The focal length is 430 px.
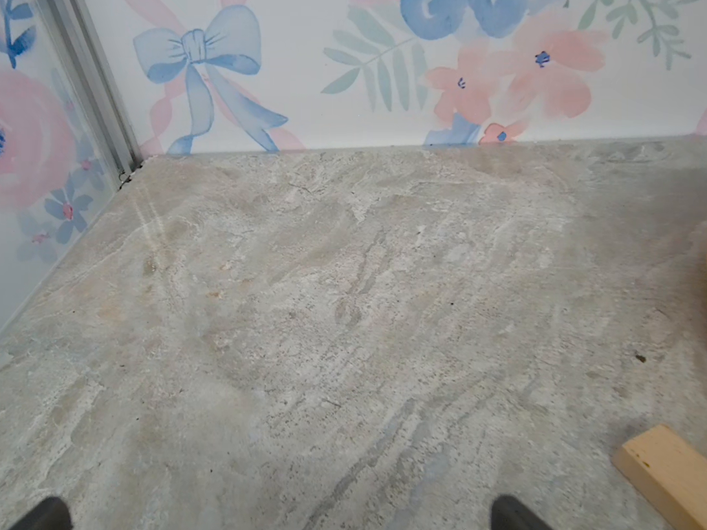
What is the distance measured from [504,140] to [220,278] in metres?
0.32

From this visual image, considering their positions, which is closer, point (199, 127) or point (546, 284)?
point (546, 284)

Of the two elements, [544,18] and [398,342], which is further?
[544,18]

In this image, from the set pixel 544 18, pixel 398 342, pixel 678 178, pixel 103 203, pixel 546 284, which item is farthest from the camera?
pixel 103 203

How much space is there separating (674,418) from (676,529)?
0.175 feet

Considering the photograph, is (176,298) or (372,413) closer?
(372,413)

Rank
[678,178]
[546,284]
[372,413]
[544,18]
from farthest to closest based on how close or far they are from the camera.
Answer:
[544,18], [678,178], [546,284], [372,413]

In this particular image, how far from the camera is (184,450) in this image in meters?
0.23

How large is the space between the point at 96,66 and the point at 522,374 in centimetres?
47.8

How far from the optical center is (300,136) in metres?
0.48

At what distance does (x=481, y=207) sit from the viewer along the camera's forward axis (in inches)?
14.41

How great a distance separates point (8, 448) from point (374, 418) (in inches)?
8.46

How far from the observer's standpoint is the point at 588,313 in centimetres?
28.6

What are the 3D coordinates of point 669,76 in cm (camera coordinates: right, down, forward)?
(26.5, -15.2, 42.5)

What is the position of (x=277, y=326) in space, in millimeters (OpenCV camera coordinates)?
(-52, 39, 287)

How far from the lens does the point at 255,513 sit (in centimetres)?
20.5

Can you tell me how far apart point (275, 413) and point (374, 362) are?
2.56 inches

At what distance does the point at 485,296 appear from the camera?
29.9cm

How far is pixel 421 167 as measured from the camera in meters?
0.41

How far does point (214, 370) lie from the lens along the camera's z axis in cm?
26.3

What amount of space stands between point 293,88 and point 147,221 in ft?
0.65

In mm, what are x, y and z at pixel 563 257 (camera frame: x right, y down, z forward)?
(137, -5, 321)

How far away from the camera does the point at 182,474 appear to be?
0.711 feet
